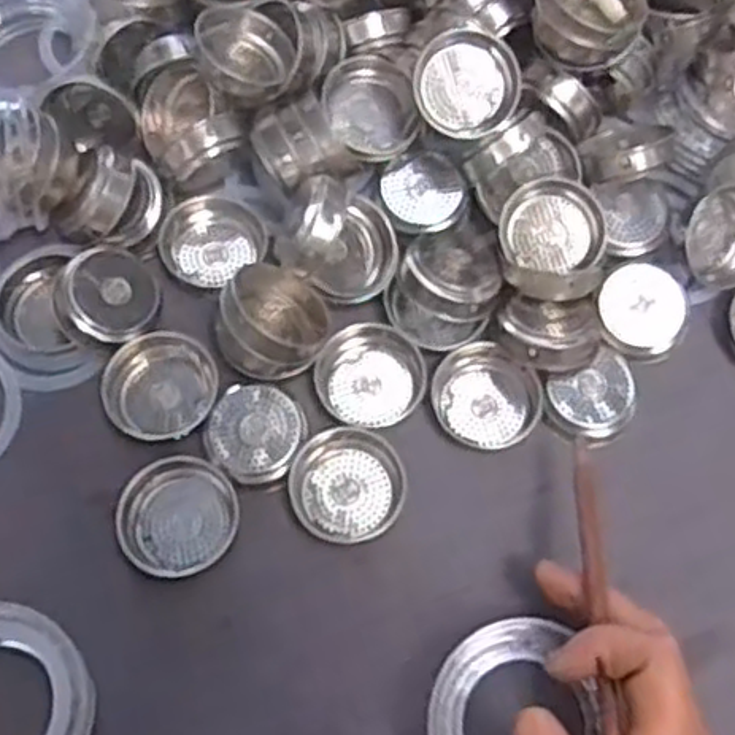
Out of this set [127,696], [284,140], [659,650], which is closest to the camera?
[659,650]

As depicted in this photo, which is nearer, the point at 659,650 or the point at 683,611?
the point at 659,650

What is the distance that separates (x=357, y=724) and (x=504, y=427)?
0.127 metres

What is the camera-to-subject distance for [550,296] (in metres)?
0.419

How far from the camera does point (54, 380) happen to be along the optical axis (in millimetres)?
418

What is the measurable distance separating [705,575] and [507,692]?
0.093m

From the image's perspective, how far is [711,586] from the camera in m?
0.394

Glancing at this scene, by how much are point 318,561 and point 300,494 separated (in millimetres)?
27

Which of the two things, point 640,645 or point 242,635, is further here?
point 242,635

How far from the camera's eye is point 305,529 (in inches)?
15.61

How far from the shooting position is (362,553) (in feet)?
1.300

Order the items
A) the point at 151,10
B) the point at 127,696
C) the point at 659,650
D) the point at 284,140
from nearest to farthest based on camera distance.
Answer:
the point at 659,650, the point at 127,696, the point at 284,140, the point at 151,10

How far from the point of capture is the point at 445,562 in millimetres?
400

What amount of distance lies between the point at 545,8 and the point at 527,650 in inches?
9.85

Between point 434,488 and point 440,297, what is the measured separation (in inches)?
3.07

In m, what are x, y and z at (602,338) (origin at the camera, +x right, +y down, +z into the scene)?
(0.099, -0.012, 0.414)

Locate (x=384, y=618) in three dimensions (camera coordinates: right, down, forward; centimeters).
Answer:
(0.7, 9.6, 39.1)

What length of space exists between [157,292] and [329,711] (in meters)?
0.184

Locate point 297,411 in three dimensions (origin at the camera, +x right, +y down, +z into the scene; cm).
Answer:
(-2.8, 1.8, 40.8)

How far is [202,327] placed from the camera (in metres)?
0.435

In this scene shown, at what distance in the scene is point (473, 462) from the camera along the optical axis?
0.409 meters

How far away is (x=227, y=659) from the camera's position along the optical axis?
38.2cm

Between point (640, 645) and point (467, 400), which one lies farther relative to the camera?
point (467, 400)
